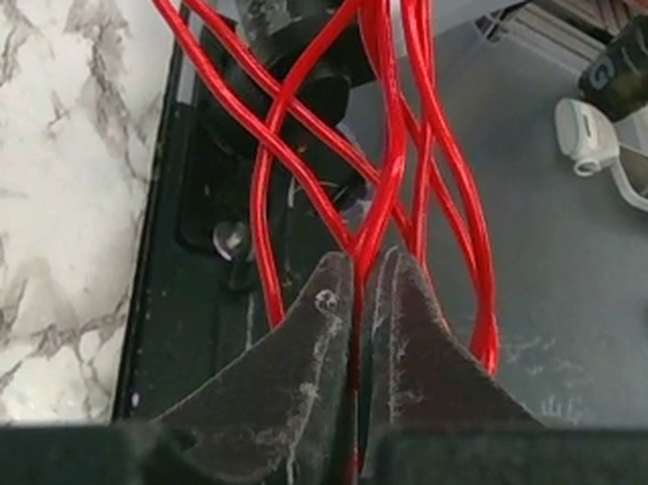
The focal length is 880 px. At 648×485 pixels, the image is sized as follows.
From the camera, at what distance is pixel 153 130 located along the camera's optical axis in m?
0.559

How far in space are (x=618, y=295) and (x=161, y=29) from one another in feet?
1.427

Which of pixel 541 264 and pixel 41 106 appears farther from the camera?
pixel 541 264

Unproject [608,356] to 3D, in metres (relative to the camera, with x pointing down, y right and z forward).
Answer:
(0.091, 0.229, 0.695)

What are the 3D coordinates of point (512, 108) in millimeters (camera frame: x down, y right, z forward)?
(-126, 178, 806)

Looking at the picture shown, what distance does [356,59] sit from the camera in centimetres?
48.7

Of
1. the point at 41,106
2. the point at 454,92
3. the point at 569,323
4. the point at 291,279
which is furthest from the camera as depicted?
the point at 454,92

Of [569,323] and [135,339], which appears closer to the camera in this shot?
[135,339]

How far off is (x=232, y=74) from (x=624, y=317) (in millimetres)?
401

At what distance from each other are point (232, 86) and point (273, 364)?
0.463m

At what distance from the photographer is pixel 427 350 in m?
0.099

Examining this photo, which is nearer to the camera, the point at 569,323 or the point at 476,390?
the point at 476,390

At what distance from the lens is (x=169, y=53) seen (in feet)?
1.968

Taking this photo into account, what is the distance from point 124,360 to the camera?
0.473 m

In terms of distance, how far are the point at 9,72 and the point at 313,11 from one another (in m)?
0.183

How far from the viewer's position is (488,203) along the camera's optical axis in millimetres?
708

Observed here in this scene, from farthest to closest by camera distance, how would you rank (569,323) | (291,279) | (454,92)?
(454,92), (569,323), (291,279)

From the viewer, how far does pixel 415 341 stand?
0.331 feet

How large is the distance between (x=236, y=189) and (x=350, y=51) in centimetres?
12.7

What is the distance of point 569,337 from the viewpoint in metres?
0.681

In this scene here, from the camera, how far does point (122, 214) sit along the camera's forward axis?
517 mm

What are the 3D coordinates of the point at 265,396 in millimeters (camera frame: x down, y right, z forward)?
(15, -5, 88)

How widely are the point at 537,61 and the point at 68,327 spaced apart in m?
0.583
